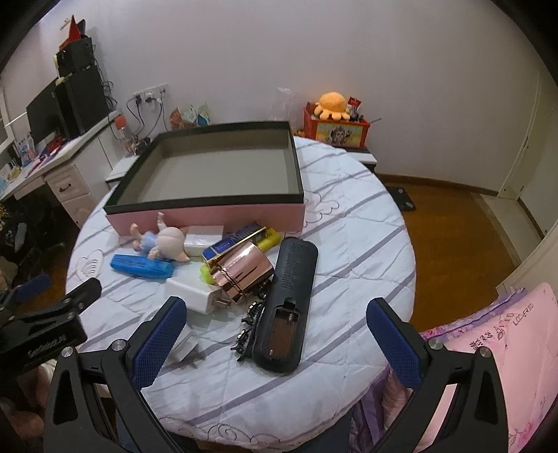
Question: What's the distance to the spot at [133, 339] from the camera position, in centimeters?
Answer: 6.5

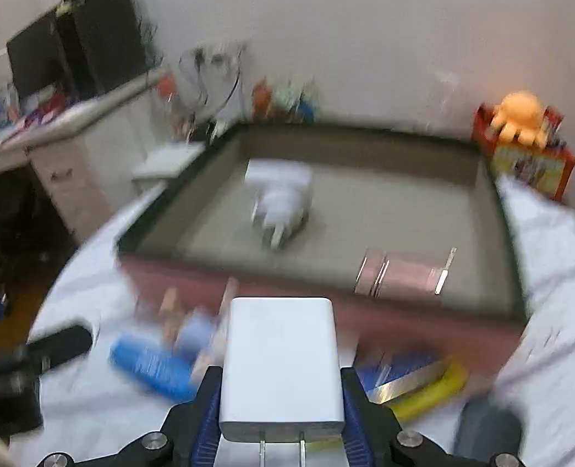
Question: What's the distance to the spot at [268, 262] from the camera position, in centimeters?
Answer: 27.5

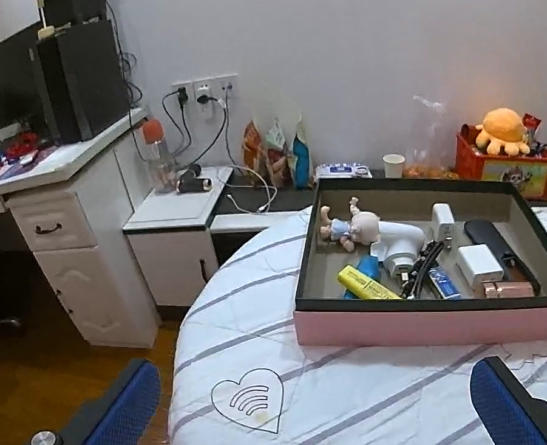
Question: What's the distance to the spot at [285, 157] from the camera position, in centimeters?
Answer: 125.6

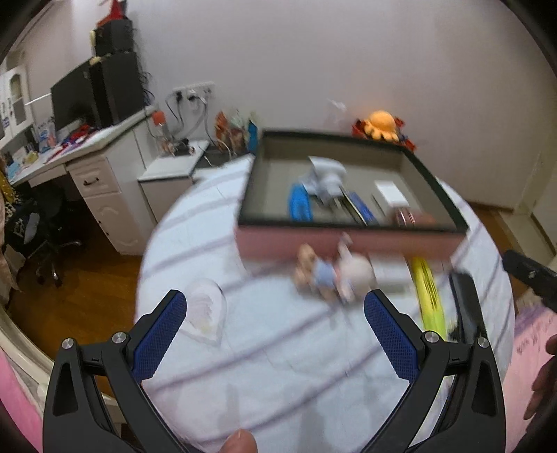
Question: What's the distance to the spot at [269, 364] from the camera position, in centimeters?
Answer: 15.2

